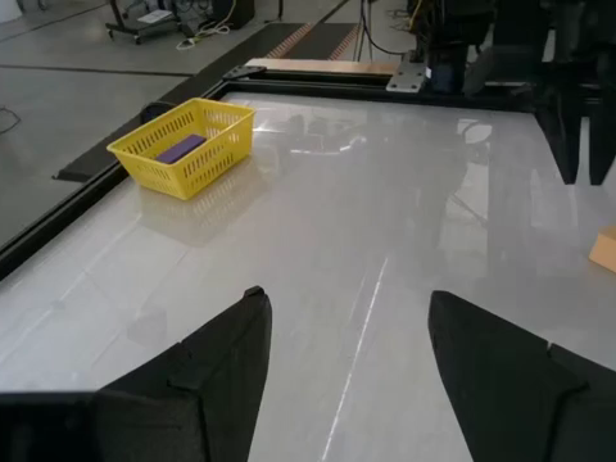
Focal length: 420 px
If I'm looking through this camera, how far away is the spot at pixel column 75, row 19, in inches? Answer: 195.5 inches
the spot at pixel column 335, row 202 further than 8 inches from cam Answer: yep
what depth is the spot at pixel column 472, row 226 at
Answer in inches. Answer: 16.0 inches
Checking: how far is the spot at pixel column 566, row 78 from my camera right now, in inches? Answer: 12.3 inches
